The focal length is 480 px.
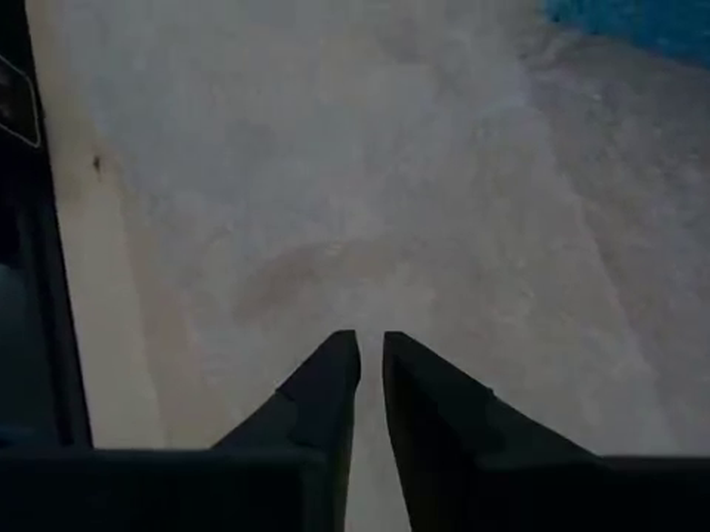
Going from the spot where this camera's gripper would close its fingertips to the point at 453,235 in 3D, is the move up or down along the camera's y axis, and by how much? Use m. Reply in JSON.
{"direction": "up", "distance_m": 0.033}

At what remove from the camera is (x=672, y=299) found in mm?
226

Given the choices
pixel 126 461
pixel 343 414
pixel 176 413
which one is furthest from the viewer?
pixel 176 413

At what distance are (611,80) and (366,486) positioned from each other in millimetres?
233

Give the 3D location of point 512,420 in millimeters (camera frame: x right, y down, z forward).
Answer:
(22, 21, 68)

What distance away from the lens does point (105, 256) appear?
22.6 cm

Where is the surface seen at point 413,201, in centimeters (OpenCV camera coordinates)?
(2.8, -3.1, 23.5)

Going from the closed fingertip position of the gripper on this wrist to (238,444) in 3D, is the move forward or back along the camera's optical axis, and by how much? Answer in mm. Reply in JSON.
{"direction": "back", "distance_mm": 50}

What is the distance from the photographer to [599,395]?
21.5 cm

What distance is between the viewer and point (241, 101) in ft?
0.81

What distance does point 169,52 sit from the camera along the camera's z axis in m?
0.25

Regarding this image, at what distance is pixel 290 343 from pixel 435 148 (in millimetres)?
119

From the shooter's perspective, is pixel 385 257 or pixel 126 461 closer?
pixel 126 461

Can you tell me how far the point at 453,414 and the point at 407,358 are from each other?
0.072ft

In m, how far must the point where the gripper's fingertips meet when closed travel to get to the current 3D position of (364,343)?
0.11

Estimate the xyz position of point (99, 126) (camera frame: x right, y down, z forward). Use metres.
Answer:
(-0.134, -0.073, 0.242)

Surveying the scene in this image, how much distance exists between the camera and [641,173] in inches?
9.49

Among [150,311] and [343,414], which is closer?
[343,414]

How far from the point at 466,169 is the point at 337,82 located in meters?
0.08

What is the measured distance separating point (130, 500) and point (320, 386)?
0.04 m

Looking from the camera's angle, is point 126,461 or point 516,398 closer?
point 126,461

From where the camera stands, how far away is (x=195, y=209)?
23.2 cm

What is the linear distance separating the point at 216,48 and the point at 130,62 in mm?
48

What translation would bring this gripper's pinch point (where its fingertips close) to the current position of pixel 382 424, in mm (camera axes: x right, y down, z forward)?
(9, 50, 100)

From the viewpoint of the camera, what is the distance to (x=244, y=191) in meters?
0.23

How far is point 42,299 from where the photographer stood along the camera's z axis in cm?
21.9

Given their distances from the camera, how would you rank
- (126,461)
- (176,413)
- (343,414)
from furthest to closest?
(176,413) > (343,414) > (126,461)
